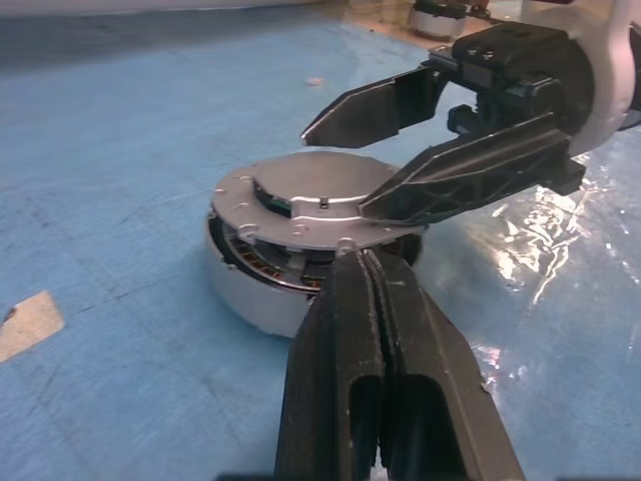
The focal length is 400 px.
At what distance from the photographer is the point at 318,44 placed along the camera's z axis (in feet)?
1.698

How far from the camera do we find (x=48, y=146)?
0.253 metres

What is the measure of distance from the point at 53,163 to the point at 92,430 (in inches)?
7.15

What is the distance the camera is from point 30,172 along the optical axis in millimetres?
228

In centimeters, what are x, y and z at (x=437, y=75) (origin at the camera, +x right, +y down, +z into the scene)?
(5.3, -7.6, 18.0)

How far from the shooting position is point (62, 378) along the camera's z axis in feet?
0.442

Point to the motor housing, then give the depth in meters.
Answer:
(262, 290), 0.138 meters

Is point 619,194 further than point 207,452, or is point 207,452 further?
point 619,194

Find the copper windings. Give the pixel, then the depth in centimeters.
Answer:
(262,263), 14.2 centimeters

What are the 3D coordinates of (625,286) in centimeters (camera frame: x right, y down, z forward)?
(16.3, 2.4, 20.9)

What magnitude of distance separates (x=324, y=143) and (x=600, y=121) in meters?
0.113

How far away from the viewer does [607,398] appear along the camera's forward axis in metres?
0.153

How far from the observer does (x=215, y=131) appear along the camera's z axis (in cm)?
29.3

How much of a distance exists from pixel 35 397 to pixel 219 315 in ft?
0.218

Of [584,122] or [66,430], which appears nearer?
[66,430]

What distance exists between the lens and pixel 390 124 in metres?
0.187

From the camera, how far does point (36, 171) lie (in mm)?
229

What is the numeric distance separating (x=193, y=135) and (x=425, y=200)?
0.688ft

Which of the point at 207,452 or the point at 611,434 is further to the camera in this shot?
the point at 611,434
